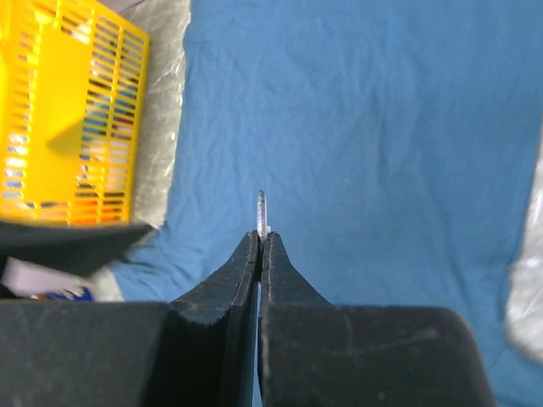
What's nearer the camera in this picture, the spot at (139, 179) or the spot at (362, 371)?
spot at (362, 371)
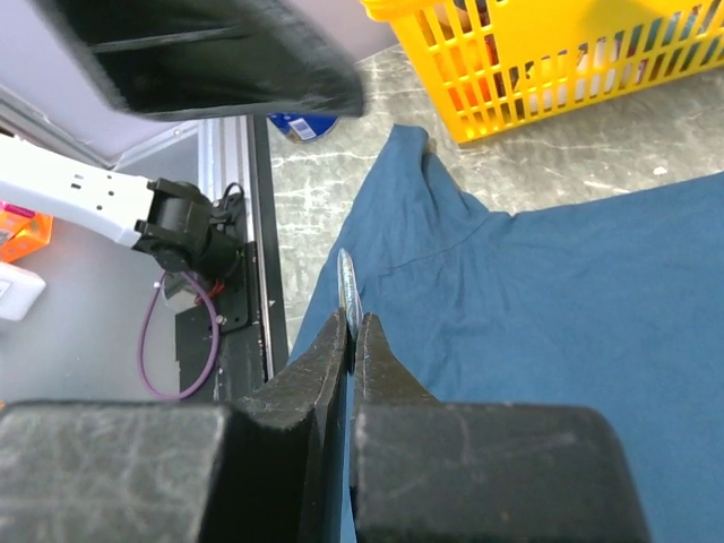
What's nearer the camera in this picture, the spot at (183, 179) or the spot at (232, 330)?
spot at (232, 330)
